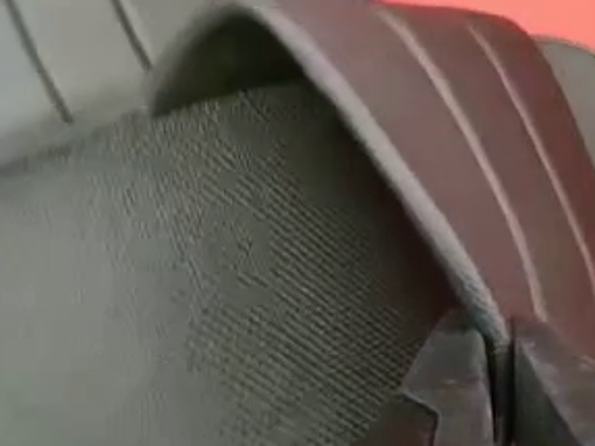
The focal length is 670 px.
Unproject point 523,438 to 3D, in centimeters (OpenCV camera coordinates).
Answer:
(3.0, 2.9, 8.5)

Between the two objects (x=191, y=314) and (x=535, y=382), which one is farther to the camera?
(x=191, y=314)

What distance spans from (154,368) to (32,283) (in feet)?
0.10

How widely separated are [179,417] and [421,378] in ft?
0.24

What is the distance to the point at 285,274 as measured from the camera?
5.63 inches

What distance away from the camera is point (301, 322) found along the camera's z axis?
5.51 inches

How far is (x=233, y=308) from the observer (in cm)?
14.3

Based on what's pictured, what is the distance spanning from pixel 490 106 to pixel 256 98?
0.05 metres

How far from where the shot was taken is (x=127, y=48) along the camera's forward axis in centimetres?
19.9

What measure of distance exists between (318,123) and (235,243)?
3.1 cm

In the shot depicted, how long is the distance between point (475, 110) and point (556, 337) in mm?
48

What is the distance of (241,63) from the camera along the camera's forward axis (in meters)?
0.15

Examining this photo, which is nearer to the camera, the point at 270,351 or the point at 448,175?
the point at 448,175

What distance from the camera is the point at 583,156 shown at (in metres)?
0.15

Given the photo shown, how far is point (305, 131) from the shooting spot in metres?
0.15

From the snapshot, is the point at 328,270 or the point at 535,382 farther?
the point at 328,270

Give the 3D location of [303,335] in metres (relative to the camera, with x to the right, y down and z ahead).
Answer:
(0.002, 0.023, 0.139)

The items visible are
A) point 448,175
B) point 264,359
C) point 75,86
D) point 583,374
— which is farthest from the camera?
point 75,86

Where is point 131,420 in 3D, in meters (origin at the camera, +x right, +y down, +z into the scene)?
(-0.032, 0.039, 0.143)

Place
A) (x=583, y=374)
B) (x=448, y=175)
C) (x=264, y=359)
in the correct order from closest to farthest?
1. (x=583, y=374)
2. (x=448, y=175)
3. (x=264, y=359)

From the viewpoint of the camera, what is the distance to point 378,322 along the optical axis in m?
0.14

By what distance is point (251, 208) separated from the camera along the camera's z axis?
0.15 metres
